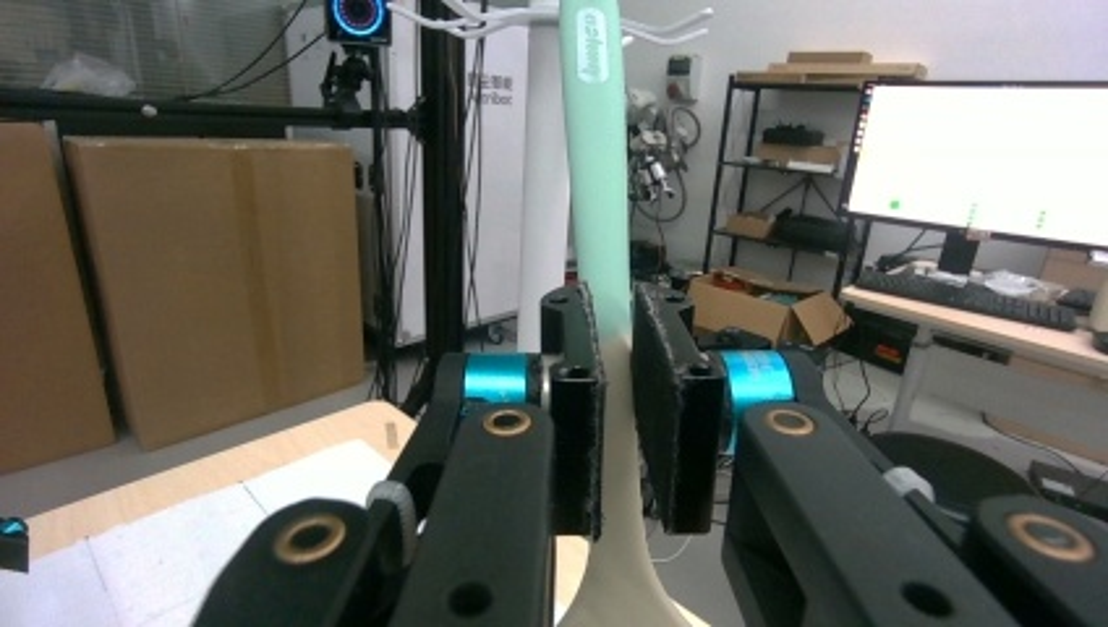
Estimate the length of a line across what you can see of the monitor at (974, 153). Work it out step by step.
Real size ≈ 41.4 cm
Edge pixels: (974, 82), (974, 254)
Apparent size = 254 − 82 = 172 px
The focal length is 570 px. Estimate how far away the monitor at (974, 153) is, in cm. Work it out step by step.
Depth = focal length × real size ÷ apparent size = 570 × 41.4 ÷ 172 = 137.2 cm
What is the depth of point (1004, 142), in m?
1.260
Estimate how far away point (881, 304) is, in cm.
124.4
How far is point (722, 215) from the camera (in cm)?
312.7
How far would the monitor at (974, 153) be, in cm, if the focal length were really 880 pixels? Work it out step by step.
Depth = focal length × real size ÷ apparent size = 880 × 41.4 ÷ 172 = 211.8 cm
